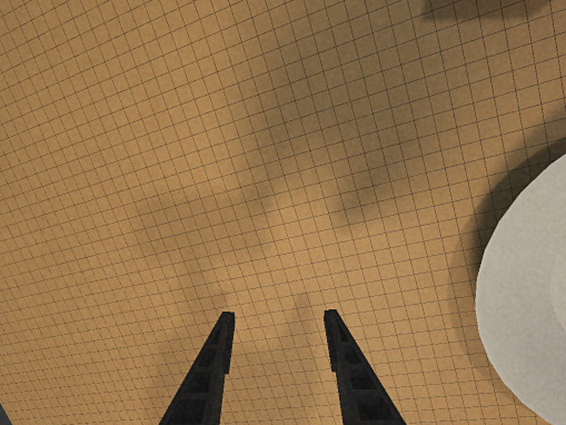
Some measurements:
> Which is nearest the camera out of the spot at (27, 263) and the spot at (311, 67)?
The spot at (311, 67).
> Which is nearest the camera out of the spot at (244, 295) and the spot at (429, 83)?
The spot at (429, 83).
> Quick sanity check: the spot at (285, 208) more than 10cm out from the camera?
Yes.
